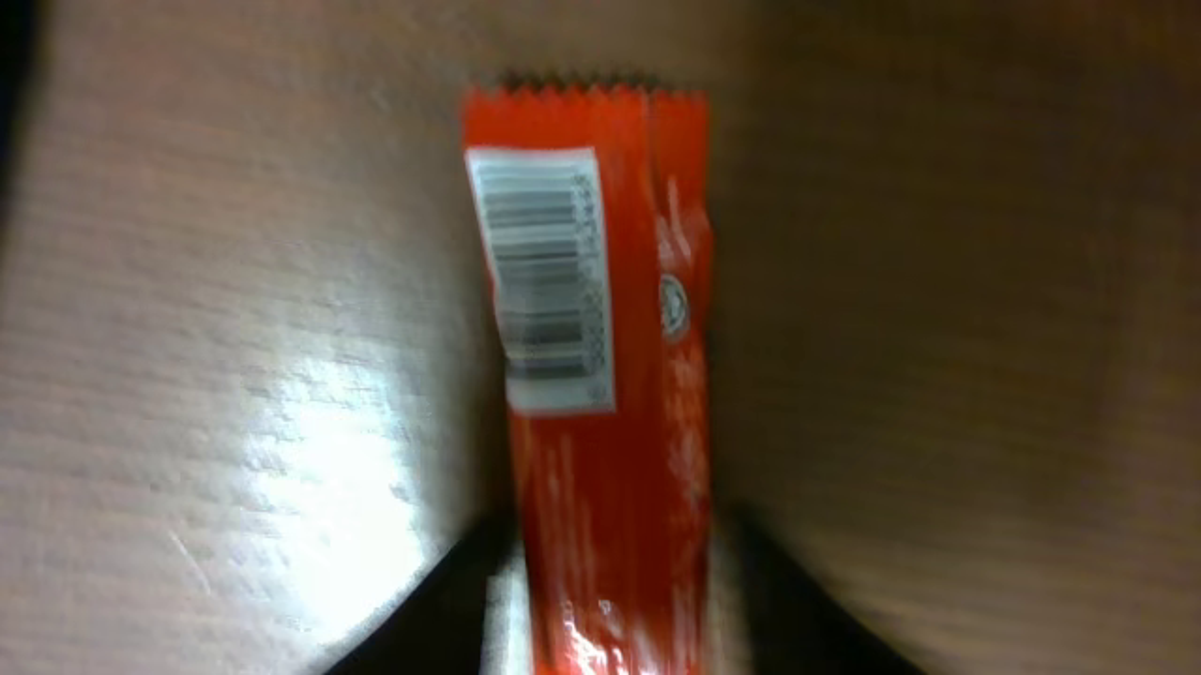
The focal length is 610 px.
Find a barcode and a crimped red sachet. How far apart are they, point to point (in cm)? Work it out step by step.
Barcode: pixel (539, 209), depth ~ 8.0 cm
Crimped red sachet: pixel (586, 156), depth ~ 7.9 cm
Offset across the image ~ 0.9 cm
Depth offset = 8.0 - 7.9 = 0.1 cm
Straight-line distance = sqrt(offset across the image**2 + depth offset**2) = sqrt(0.9**2 + 0.1**2) = 0.9 cm
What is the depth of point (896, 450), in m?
0.098
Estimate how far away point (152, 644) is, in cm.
9.7
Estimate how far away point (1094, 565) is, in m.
0.105
